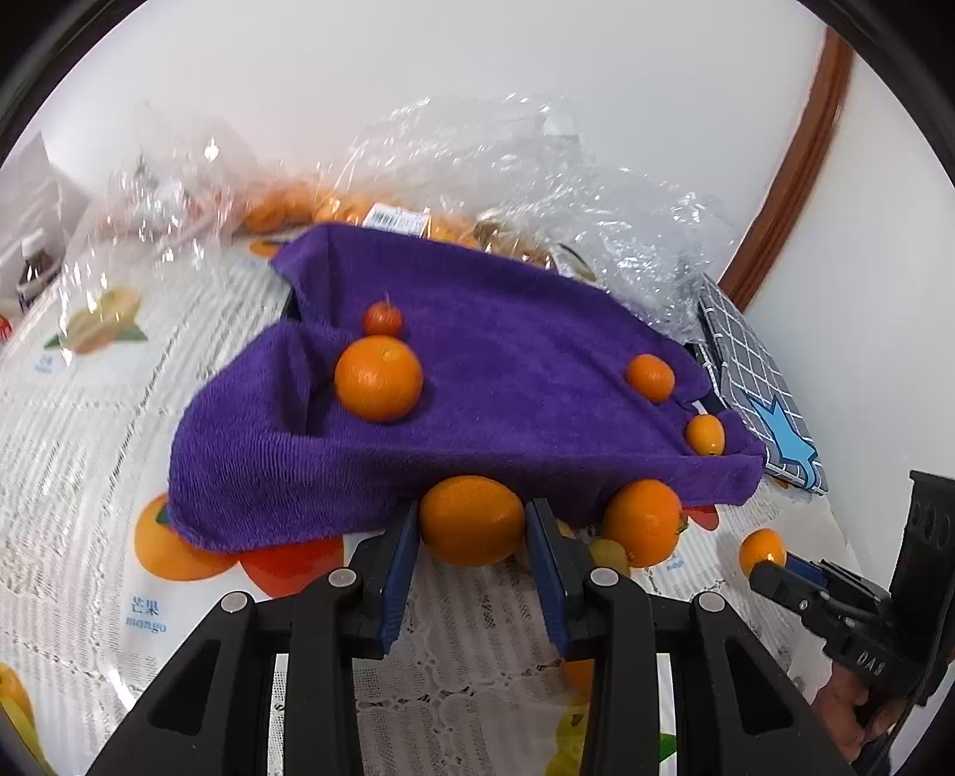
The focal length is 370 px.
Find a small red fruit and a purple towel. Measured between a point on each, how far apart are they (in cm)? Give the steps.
Small red fruit: at (382, 318), depth ≈ 19.5 cm
Purple towel: at (514, 370), depth ≈ 23.1 cm
Difference in the image plane ≈ 8.0 cm
Depth difference = 23.1 - 19.5 = 3.6 cm
Straight-line distance = sqrt(difference in the image plane^2 + depth difference^2) = sqrt(8.0^2 + 3.6^2) = 8.8 cm
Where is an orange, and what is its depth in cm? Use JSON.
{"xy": [472, 521], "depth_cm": 10.9}
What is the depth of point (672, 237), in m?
0.320
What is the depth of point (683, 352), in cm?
30.9
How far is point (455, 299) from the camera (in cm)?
27.3
